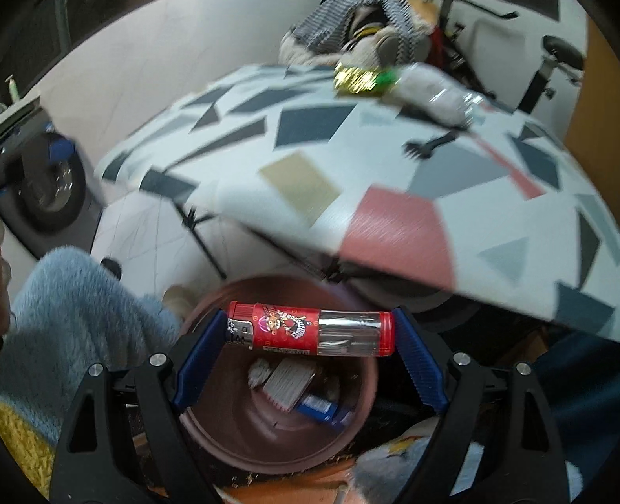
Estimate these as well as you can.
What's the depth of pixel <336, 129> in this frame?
25.7 centimetres
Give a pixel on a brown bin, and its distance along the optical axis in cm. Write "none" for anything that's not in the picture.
<361, 404>, 22.3 centimetres
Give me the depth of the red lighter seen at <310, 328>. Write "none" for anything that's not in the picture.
11.1 centimetres
